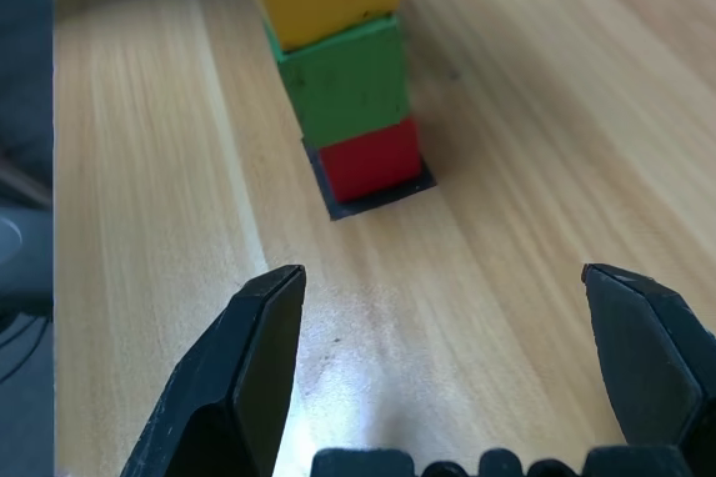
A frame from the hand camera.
Please work out how wide the matte red cube at x=365, y=164 is. Answer in a sentence.
A gripper closing on the matte red cube at x=365, y=164 needs an opening of about 37 mm.
Which is nearer in depth, the yellow block at x=313, y=1 or the matte red cube at x=365, y=164? Answer in a sentence.
Of the matte red cube at x=365, y=164 and the yellow block at x=313, y=1, the one nearer the lens is the yellow block.
